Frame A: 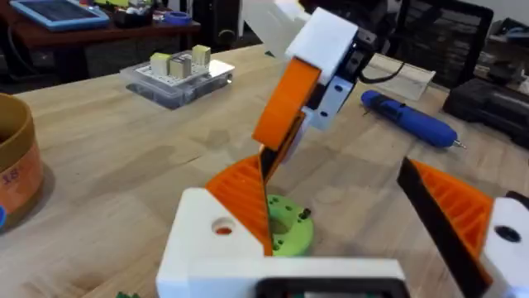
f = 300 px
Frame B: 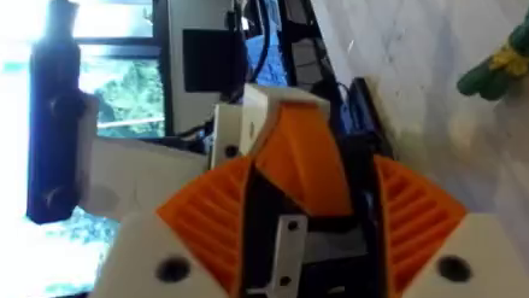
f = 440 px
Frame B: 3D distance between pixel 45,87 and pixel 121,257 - 21cm
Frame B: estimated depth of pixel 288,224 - 28cm
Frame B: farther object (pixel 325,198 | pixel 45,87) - pixel 45,87
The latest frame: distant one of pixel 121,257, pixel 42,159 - pixel 42,159
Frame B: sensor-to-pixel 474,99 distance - 29cm
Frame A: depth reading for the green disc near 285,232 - 32cm
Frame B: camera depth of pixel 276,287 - 29cm
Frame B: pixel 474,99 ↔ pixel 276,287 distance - 18cm
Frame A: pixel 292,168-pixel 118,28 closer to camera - pixel 292,168
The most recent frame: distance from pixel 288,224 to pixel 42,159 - 16cm
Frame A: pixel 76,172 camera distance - 35cm
